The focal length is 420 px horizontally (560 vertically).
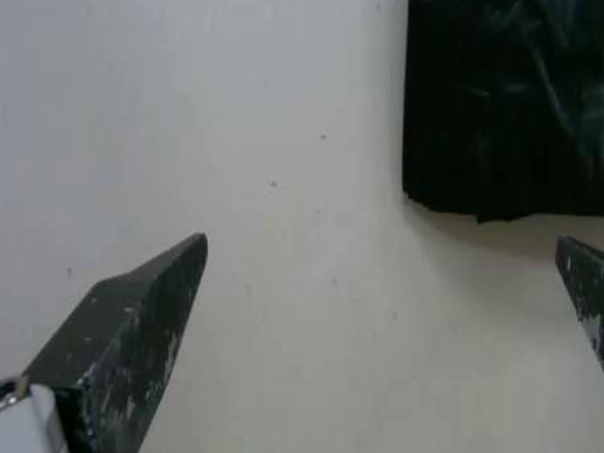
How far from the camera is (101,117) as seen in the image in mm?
515

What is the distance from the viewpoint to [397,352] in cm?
54.0

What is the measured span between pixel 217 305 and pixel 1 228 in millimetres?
266

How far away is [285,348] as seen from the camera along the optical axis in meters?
0.551

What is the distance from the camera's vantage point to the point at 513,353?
20.74 inches

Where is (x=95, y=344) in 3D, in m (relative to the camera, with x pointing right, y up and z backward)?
(-0.038, -0.017, -0.083)

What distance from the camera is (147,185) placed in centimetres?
52.5

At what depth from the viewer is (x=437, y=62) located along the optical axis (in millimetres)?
439

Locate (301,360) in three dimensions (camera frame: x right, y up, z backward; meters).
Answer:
(0.001, -0.131, -0.553)

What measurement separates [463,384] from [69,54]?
1.836 feet

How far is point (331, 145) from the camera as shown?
497 millimetres

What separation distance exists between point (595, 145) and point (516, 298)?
0.551 feet

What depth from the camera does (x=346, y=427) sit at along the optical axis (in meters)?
0.567

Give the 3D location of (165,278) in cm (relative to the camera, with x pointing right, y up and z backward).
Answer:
(-3.1, -0.9, -10.3)

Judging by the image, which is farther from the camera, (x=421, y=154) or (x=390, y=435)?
(x=390, y=435)

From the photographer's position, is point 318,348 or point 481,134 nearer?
point 481,134

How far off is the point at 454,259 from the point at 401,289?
2.80 inches

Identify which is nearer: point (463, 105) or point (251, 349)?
point (463, 105)

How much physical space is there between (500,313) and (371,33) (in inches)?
11.96

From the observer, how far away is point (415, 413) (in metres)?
0.555

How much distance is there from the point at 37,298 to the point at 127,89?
23.5cm
